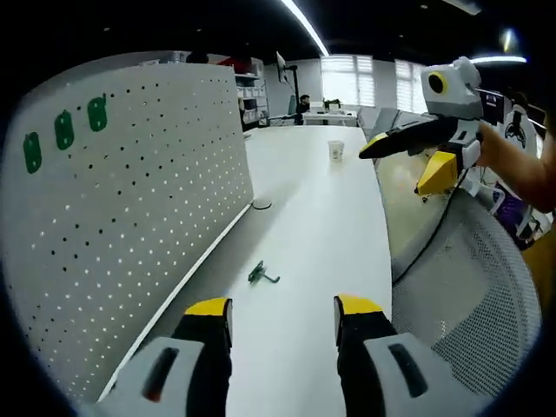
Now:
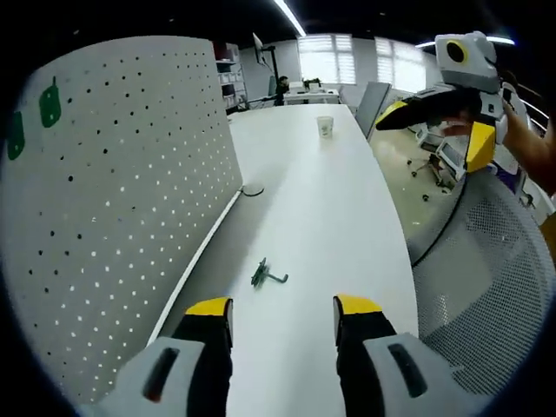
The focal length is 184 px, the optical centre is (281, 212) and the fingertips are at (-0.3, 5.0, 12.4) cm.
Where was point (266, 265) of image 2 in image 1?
[263, 267]
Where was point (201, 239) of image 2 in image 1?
[209, 243]
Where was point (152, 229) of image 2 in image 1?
[162, 235]
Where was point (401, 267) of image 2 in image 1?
[383, 282]
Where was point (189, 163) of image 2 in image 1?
[207, 176]
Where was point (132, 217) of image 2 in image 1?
[146, 223]
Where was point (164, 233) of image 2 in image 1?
[172, 239]
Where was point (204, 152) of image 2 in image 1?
[221, 168]
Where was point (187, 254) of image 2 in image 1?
[190, 259]
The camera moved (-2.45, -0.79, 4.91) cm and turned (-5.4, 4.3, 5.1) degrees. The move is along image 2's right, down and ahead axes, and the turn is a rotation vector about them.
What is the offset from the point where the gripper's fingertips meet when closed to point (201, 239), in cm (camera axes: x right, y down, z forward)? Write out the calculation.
Same point in image 1: (209, 243)
Lens distortion: small
Corrected for the turn = (209, 243) rotated by (5.4, -4.3, -5.1) degrees = (196, 233)
Shift in y = 233 - 239 = -6 px, too small to triangulate
Estimated depth: about 30.7 cm
Right of the camera: about -14.3 cm
Down from the camera: about 4.9 cm
Offset = (right, down, depth) - fingertips = (-14.3, 4.9, 30.7) - (-0.3, 5.0, 12.4) = (-14.0, -0.1, 18.3) cm
Would closing now pinch that exact spot? no
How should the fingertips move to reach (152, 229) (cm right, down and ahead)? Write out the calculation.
Same point in image 1: (162, 235)
Lens distortion: too large to triangulate
Estimated depth: about 19.9 cm
Right of the camera: about -17.1 cm
Down from the camera: about 2.3 cm
Offset = (right, down, depth) - fingertips = (-17.1, 2.3, 19.9) - (-0.3, 5.0, 12.4) = (-16.8, -2.7, 7.5) cm
Would closing now pinch that exact spot? no
